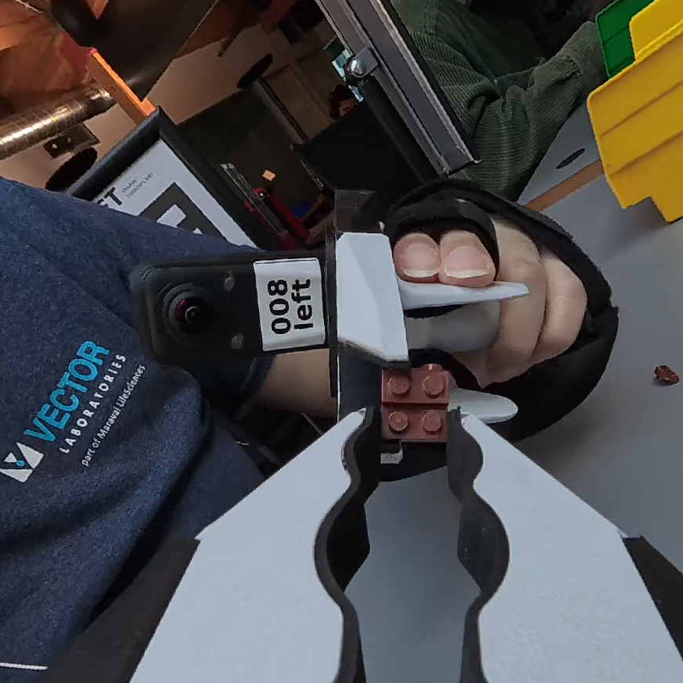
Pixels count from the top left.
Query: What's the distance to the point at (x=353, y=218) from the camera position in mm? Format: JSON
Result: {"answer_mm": 208}
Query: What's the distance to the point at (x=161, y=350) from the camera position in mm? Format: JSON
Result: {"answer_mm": 282}
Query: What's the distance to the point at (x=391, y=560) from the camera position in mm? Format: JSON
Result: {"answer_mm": 322}
